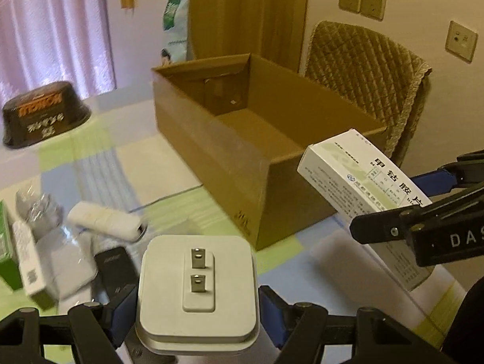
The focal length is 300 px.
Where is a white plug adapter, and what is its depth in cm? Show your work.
Pixel: (198, 299)
Opposite edges: (138, 294), (257, 296)
Size in the image = √((257 - 138)² + (296 - 294)²) = 119 px
Actual size ≈ 5.5 cm
Depth = focal length × actual size / size in the image = 300 × 5.5 / 119 = 13.9 cm
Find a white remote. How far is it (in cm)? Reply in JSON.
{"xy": [122, 226], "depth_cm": 36.4}
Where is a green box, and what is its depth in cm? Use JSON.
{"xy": [3, 260], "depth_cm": 27.7}
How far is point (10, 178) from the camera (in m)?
0.464
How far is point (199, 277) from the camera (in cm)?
13.3
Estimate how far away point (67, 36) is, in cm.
115.5
